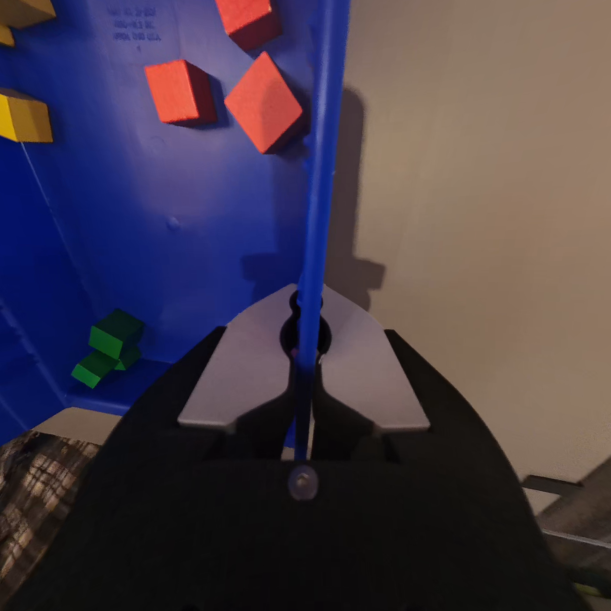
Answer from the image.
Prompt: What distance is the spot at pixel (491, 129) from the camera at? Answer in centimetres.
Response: About 12.2 cm.

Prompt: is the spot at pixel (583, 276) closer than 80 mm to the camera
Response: No.

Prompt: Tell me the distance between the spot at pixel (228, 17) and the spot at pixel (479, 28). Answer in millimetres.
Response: About 103 mm.

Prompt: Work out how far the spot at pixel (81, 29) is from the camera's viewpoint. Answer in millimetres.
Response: About 124 mm.

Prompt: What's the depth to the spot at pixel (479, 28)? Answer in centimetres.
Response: About 10.7 cm.

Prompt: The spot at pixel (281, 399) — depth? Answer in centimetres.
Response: About 6.9 cm.

